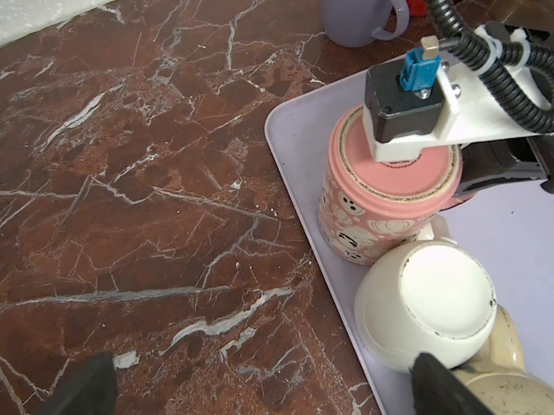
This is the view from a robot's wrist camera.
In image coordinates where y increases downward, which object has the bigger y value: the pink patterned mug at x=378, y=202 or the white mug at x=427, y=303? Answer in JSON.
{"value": "the white mug"}

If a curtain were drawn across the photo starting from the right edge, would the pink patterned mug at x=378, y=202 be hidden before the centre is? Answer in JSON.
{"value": "yes"}

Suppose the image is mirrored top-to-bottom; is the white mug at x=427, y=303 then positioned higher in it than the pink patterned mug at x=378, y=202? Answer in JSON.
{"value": "yes"}

